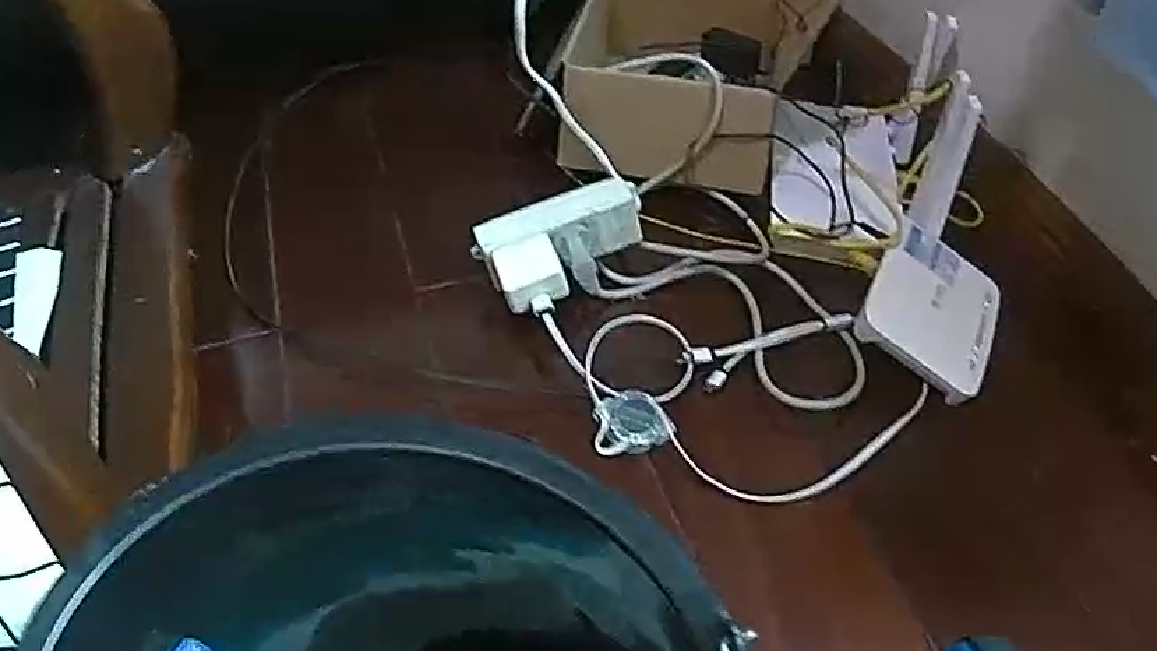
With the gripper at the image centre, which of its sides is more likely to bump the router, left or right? Right
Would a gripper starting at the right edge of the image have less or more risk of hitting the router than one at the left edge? More
